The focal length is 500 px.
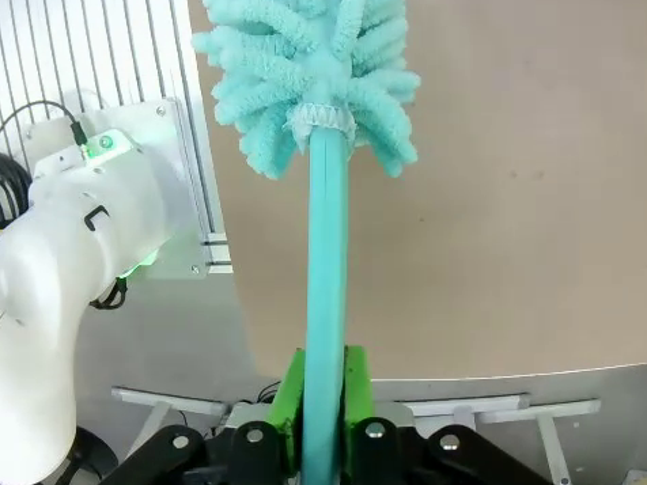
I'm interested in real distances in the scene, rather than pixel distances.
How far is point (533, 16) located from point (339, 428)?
35.5 cm

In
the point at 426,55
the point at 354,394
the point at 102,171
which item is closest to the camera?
the point at 354,394

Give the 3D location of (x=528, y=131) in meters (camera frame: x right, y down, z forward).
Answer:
(0.171, -0.091, 0.382)

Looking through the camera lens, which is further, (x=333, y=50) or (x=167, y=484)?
(x=333, y=50)

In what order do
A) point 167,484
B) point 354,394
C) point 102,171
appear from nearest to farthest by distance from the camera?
point 167,484, point 354,394, point 102,171

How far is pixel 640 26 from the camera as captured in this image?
31.8 cm

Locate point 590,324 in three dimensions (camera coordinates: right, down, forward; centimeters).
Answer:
(26.6, 8.1, 44.1)

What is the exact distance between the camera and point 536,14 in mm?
338

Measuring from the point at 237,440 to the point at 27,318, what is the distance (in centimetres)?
30.1

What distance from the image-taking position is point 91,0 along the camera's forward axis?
45.2 centimetres

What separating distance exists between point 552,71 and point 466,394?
1201 mm

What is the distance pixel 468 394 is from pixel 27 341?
130.0 centimetres

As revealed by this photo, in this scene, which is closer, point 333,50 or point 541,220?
point 333,50

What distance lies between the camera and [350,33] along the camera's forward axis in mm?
120

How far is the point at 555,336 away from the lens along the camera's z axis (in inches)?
17.97

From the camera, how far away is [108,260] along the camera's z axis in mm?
408

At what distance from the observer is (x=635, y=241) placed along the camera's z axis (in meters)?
0.396

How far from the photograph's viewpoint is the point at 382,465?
0.091m

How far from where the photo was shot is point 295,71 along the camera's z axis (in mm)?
121

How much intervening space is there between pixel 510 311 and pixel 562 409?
1.126 m

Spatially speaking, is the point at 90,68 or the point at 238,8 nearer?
the point at 238,8

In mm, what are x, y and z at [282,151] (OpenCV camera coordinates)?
(-11, -25, 137)

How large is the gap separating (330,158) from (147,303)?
1.482 meters
